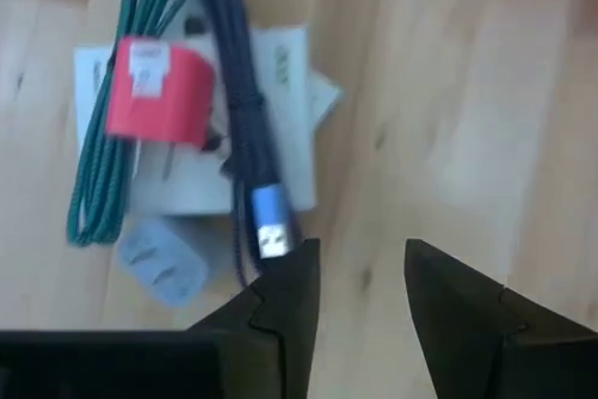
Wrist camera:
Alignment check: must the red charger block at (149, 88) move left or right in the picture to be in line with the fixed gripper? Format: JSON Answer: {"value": "right"}
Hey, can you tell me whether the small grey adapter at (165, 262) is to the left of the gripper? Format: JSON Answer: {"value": true}
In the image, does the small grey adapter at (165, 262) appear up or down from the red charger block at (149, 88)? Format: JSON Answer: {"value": "down"}
